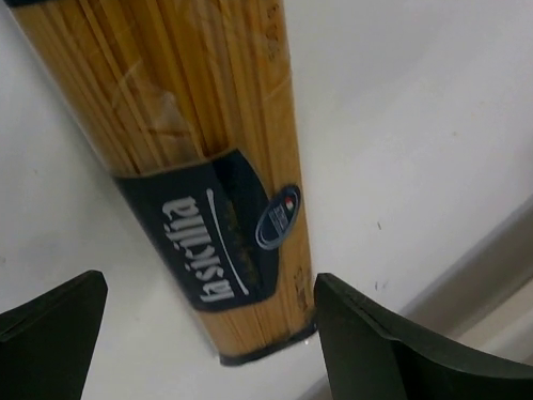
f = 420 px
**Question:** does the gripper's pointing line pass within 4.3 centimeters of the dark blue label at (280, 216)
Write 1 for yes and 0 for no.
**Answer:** 1

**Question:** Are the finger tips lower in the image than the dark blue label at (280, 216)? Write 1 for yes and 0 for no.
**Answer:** 1.

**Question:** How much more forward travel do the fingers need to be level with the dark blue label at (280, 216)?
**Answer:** 3.8 centimeters.

